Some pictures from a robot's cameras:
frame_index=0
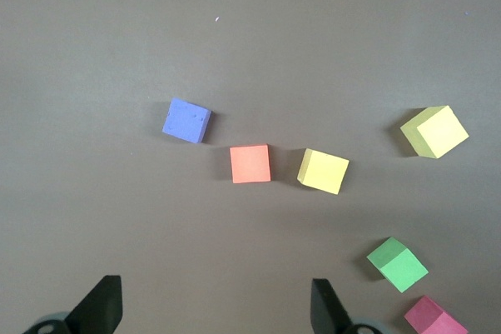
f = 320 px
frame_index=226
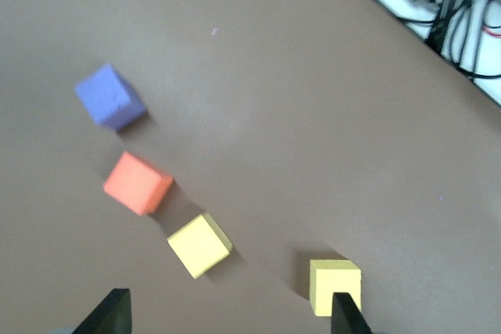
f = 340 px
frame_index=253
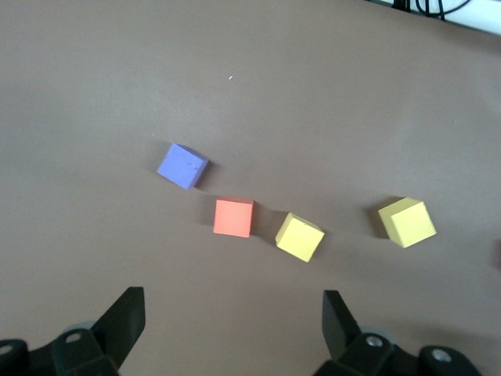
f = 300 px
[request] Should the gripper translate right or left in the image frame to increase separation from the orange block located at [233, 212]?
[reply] right
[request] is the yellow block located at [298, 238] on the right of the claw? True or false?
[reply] true
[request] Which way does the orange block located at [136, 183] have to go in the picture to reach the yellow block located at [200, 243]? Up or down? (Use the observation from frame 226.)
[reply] down
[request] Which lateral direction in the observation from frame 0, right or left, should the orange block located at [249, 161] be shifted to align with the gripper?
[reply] left
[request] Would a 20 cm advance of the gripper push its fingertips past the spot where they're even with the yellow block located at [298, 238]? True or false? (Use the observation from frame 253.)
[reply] false
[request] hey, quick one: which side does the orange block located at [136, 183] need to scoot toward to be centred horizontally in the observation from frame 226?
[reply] right
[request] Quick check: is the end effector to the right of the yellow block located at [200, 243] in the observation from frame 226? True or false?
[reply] true
